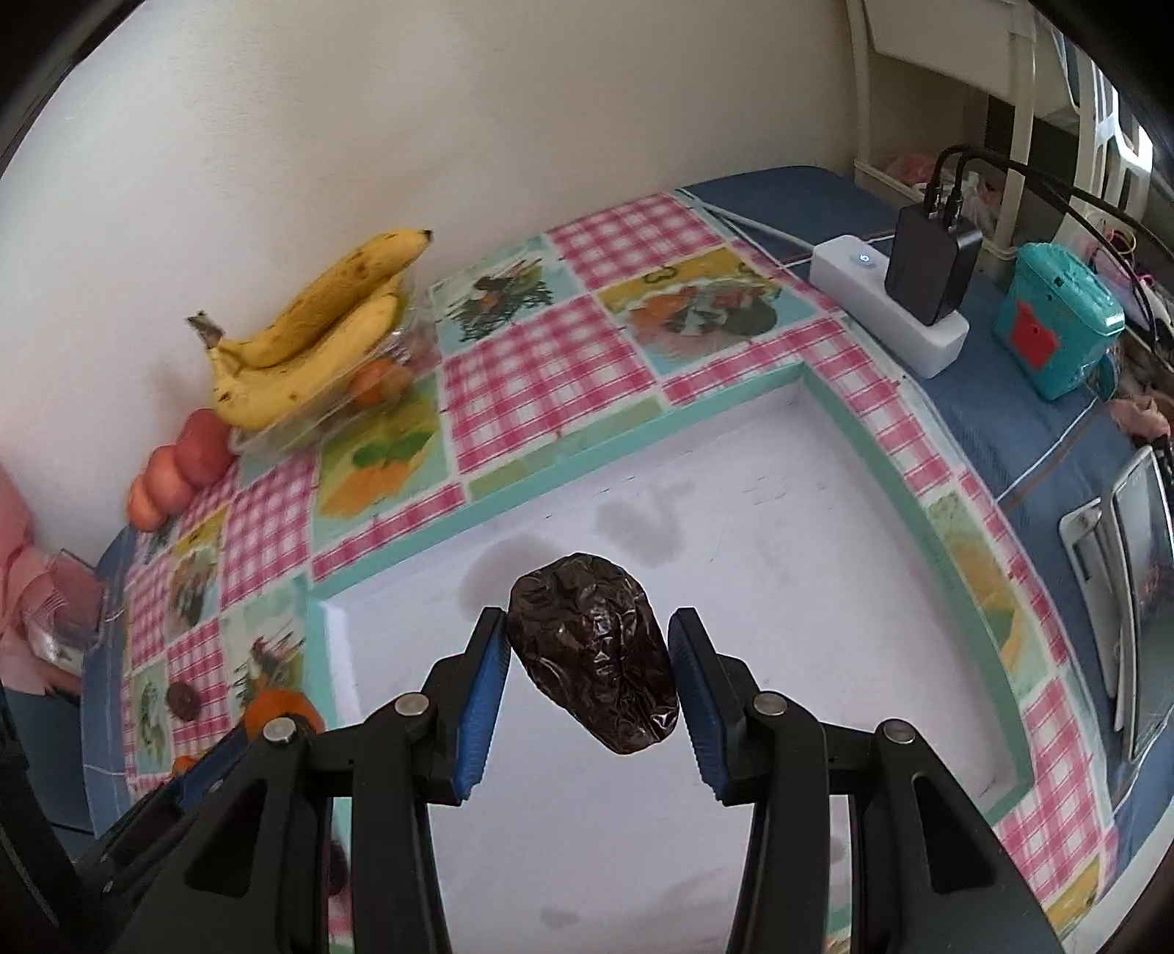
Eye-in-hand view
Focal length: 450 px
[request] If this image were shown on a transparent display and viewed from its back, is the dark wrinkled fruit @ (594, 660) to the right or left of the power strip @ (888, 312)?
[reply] Right
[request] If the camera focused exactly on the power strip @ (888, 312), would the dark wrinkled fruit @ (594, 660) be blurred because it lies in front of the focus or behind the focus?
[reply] In front of the focus
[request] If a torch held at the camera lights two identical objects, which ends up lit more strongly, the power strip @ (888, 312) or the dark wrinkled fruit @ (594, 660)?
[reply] The dark wrinkled fruit
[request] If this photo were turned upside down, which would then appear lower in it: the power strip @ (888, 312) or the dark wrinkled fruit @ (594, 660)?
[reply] The power strip
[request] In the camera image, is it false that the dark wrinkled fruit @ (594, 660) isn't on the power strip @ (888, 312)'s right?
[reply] No
